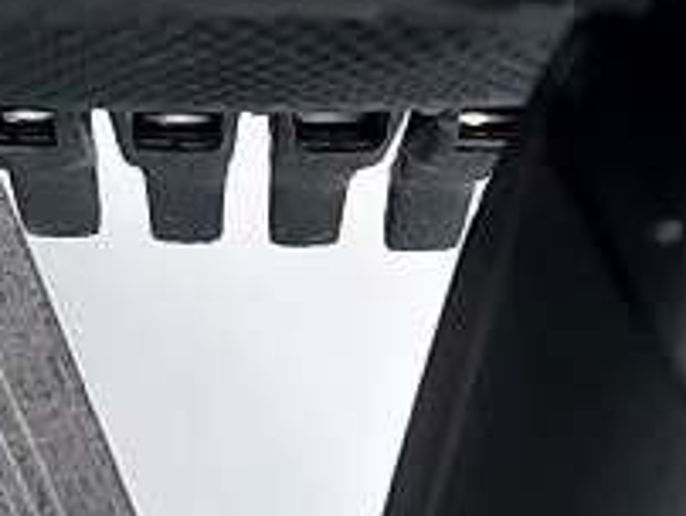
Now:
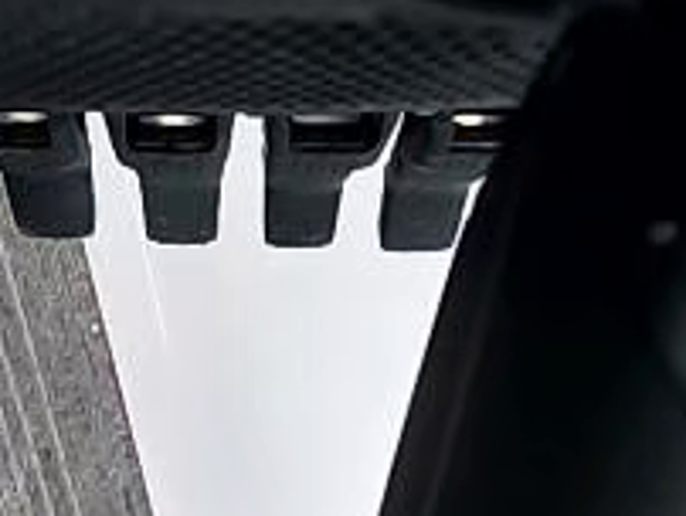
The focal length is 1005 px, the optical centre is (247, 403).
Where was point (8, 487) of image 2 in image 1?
out of view
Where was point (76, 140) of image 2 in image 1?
on the gripper
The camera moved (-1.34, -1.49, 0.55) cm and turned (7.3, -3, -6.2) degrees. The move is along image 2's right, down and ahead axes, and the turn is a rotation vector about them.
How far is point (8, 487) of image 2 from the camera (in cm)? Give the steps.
Same point in image 1: out of view, so can't triangulate
Depth by eye ≈ 56.9 cm
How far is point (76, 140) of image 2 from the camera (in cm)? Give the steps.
Same point in image 1: it moves with the camera, so can't triangulate
Depth by eye ≈ 11.4 cm
